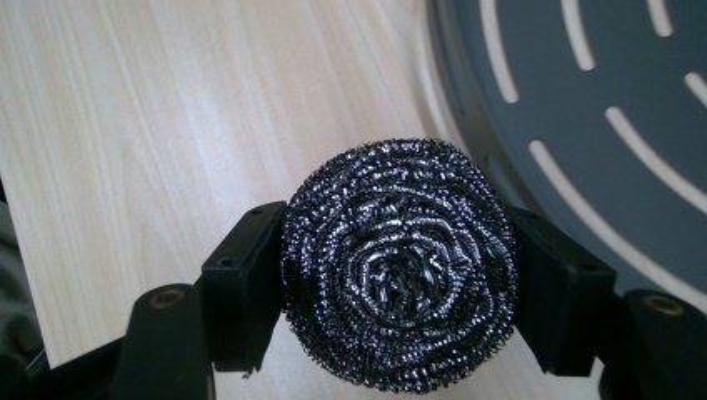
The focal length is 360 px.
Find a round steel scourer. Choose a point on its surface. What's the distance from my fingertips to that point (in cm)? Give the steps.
Where the fingertips would meet: pixel (381, 220), depth ≈ 11.2 cm
Round steel scourer: pixel (401, 274), depth ≈ 7.2 cm
Ahead = object depth - fingertip depth = 7.2 - 11.2 = -4.0 cm
Right of the fingertips ≈ 0.1 cm
Down from the fingertips ≈ 0.8 cm
Total distance = √(ahead² + right² + down²) = √((-4.0)² + 0.1² + 0.8²) = 4.1 cm
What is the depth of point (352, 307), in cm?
7.4
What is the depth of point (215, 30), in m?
0.193
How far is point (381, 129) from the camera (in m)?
0.182
